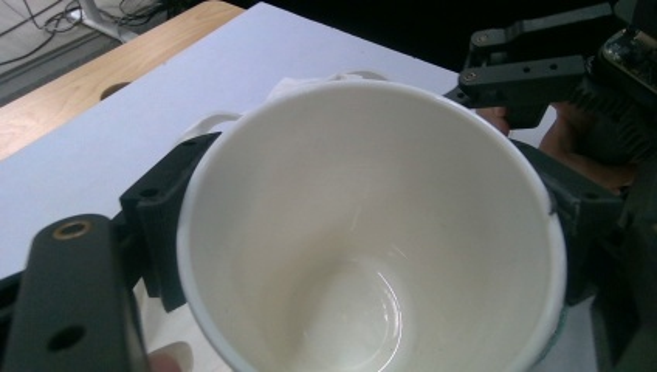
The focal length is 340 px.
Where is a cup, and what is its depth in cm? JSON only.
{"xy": [372, 233], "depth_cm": 12.1}
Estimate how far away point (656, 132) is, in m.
0.13
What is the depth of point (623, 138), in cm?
13.9
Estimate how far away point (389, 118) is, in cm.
9.7
